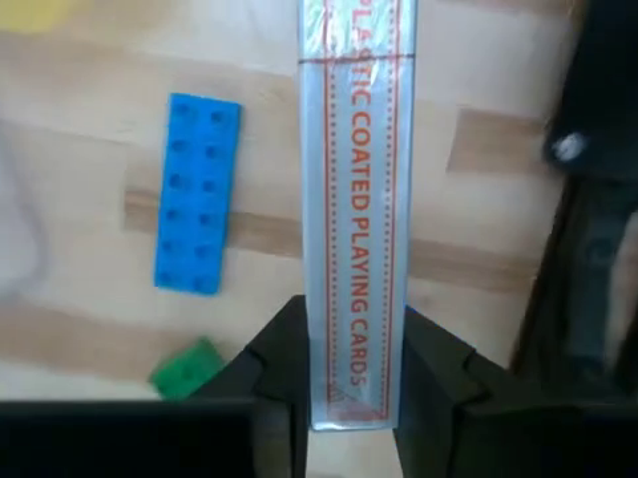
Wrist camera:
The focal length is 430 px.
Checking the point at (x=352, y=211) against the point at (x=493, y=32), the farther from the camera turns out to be the point at (x=493, y=32).
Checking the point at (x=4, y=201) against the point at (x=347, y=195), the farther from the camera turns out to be the point at (x=4, y=201).
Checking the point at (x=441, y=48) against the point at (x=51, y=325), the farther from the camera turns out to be the point at (x=51, y=325).
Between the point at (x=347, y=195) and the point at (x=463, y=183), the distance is 160 millimetres.
